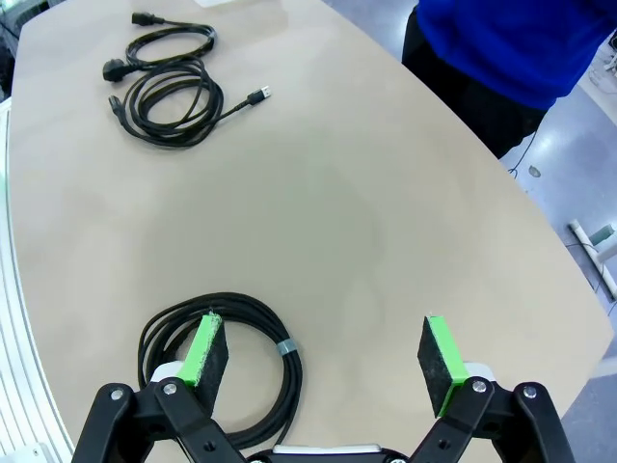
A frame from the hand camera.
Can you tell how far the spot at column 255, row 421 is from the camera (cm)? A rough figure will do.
The spot at column 255, row 421 sits about 27 cm away.
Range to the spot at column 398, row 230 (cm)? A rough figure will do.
Estimated at 36 cm.
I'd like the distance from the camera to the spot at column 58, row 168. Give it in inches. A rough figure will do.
Somewhere near 14 in.
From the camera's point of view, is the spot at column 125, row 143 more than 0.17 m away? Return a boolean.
True
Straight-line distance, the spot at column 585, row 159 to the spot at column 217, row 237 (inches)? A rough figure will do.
approx 97 in
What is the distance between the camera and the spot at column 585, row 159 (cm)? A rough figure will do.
It's about 176 cm away.
